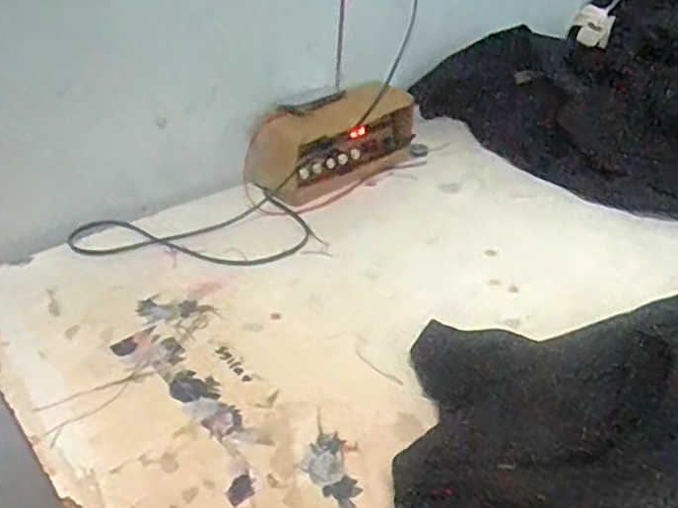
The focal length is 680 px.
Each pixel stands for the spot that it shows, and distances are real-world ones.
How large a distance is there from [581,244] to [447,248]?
0.422ft

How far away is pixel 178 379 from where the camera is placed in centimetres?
50.8

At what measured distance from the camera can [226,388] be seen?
0.503 m

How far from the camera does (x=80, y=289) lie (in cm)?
59.5

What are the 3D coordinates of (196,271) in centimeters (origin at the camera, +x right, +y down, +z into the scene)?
(-13.1, 1.6, 61.9)

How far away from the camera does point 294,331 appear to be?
55.7cm

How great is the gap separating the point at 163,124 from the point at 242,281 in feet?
0.629

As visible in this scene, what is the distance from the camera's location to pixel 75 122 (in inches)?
22.29

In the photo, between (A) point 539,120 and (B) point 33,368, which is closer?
(B) point 33,368

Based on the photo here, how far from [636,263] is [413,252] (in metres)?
0.202

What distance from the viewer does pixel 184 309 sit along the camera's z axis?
57.7cm

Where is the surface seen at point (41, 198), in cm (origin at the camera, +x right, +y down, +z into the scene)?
(-27.5, -5.1, 61.9)

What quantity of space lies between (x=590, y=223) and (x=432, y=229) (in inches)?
6.33

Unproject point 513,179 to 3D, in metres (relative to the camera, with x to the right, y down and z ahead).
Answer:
(0.196, -0.084, 0.773)

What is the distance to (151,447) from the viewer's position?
451 mm

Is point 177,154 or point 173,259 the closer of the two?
point 173,259

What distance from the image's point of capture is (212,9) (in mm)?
660

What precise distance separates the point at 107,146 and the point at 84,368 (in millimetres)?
223

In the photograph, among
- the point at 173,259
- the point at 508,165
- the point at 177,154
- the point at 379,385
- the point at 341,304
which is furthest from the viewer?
the point at 508,165

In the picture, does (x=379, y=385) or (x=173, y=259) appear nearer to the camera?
(x=379, y=385)

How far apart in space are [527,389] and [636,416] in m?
0.068

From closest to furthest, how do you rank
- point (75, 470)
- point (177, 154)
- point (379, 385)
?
point (75, 470) → point (379, 385) → point (177, 154)

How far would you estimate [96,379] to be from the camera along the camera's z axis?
1.666 ft
